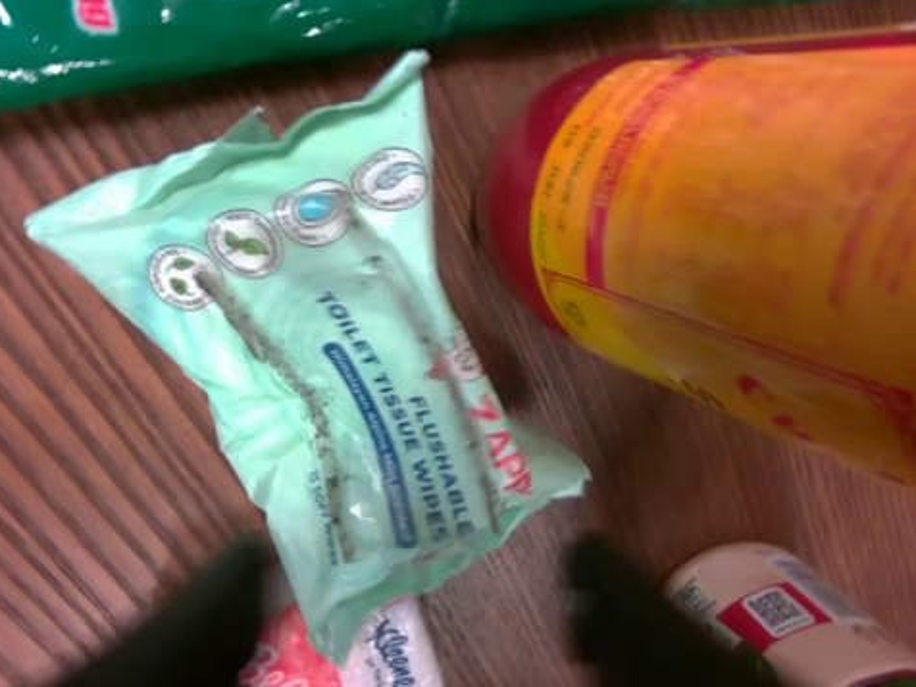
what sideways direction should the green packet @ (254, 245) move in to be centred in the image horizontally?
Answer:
right
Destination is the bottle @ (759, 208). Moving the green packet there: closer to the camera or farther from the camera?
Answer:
closer
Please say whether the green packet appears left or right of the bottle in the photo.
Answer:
left
